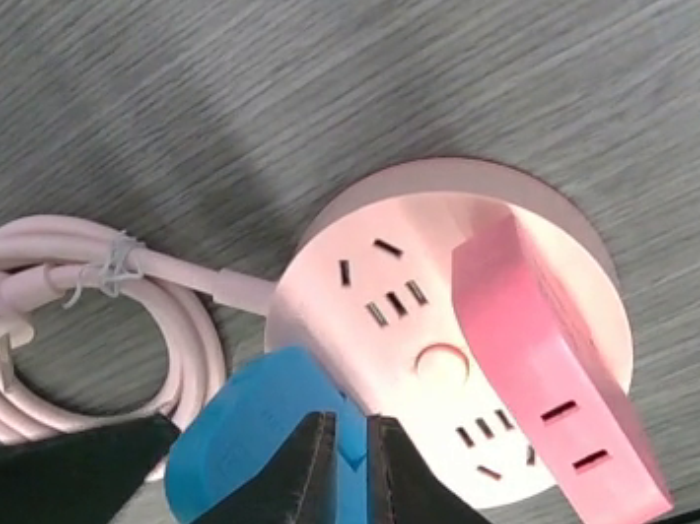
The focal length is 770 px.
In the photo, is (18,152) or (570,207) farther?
(18,152)

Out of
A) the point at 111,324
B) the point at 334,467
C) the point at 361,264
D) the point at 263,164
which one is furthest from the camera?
the point at 111,324

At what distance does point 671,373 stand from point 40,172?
7.92 inches

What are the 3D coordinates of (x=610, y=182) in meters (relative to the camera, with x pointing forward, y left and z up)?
(0.211, -0.071, 0.021)

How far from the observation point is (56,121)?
231 mm

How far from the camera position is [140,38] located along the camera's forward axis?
21.8cm

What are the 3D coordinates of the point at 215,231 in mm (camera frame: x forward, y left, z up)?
(237, 41, 9)

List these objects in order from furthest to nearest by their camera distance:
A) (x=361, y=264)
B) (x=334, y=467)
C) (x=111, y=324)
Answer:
(x=111, y=324)
(x=361, y=264)
(x=334, y=467)

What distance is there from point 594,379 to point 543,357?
12mm

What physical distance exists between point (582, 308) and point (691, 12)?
0.251ft

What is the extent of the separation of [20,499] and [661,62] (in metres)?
0.19

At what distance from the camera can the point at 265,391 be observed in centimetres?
19.3

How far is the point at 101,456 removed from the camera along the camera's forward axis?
0.20 meters

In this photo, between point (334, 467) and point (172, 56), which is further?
point (172, 56)

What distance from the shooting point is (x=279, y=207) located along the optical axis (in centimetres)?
23.1

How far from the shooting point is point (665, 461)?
0.795 feet

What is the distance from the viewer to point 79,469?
195mm

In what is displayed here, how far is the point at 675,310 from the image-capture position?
222 mm

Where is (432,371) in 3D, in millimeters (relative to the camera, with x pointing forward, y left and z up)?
(209, -23, -30)

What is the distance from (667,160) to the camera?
0.21 meters

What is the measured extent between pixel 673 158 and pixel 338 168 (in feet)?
0.30

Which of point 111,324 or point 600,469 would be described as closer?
point 600,469
